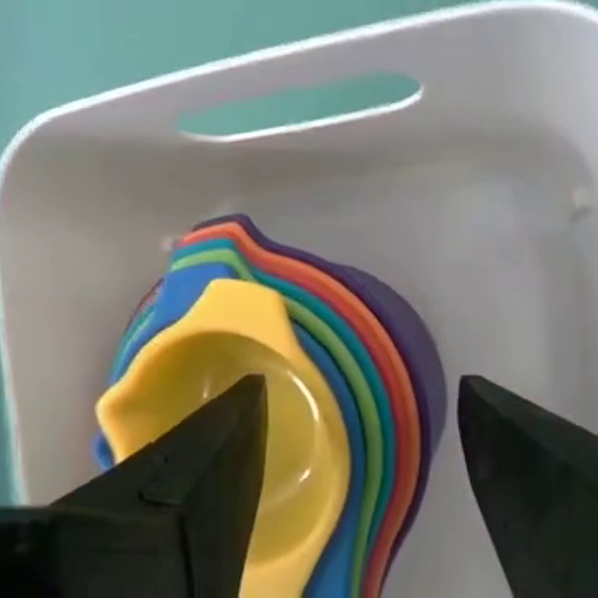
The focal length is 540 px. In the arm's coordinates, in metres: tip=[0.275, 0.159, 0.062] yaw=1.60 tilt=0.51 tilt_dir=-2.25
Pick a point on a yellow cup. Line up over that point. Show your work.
Yellow cup: pixel (296, 414)
Spot straight below the gripper: (365, 398)
Offset right in the picture ≈ -0.015 m
Offset up in the picture ≈ -0.005 m
Picture right, in the arm's axes = (cos(yaw), sin(yaw)) = (cos(1.60), sin(1.60)) = (-0.029, 1.000)
Picture up, in the arm's axes = (-sin(yaw), cos(yaw)) = (-1.000, -0.029)
Move = offset right · picture right + offset up · picture up = -0.015 · (-0.029, 1.000) + (-0.005) · (-1.000, -0.029) = (0.005, -0.015) m
Target = tip + move = (0.275, 0.159) + (0.005, -0.015) = (0.280, 0.144) m
Distance to move = √(0.005² + (-0.015)²) = 0.016 m
Lined up before moving (within 0.02 m)? 0.016 < 0.02, so yes
